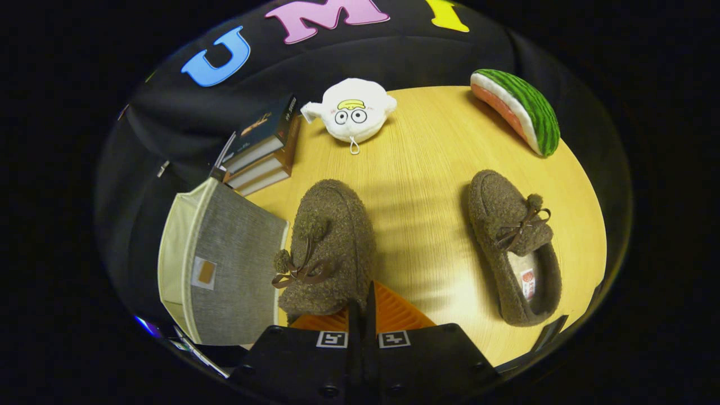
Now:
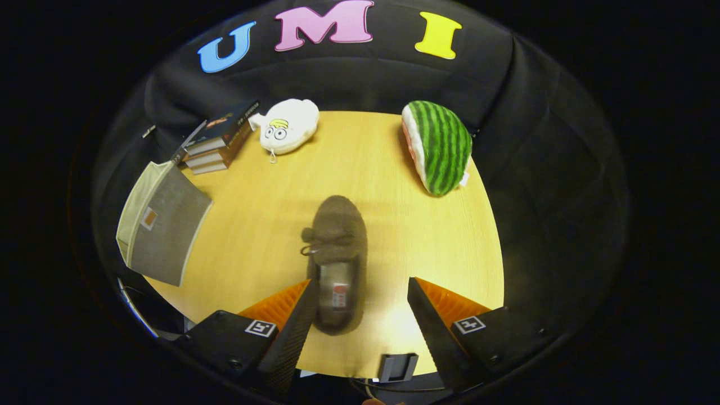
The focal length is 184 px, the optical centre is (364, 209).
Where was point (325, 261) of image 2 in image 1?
[531, 246]
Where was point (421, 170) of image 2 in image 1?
[530, 132]
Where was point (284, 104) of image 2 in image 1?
[341, 86]
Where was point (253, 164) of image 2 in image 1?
[326, 162]
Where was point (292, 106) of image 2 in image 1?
[354, 85]
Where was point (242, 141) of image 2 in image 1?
[294, 142]
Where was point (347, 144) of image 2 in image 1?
[433, 118]
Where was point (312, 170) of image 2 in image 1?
[415, 151]
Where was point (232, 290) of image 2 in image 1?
hidden
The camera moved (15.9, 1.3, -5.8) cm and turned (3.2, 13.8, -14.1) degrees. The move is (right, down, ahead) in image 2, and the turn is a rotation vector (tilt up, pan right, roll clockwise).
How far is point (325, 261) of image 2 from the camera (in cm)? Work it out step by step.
In image 1: (531, 246)
Lens distortion: too large to triangulate
Depth ≈ 21.1 cm
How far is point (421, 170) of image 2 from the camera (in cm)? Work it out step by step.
In image 1: (530, 132)
Lens distortion: too large to triangulate
Depth ≈ 32.6 cm
